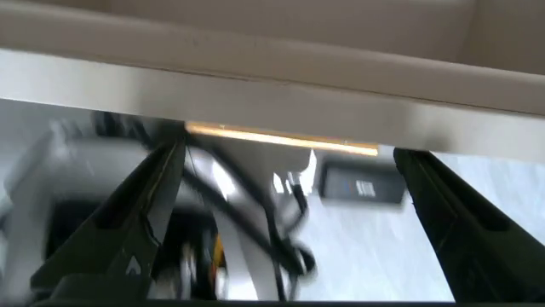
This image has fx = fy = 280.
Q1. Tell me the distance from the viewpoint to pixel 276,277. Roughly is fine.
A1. approximately 21 inches

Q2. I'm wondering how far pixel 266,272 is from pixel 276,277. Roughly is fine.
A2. approximately 1 inch

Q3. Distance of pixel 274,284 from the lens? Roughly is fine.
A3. approximately 21 inches

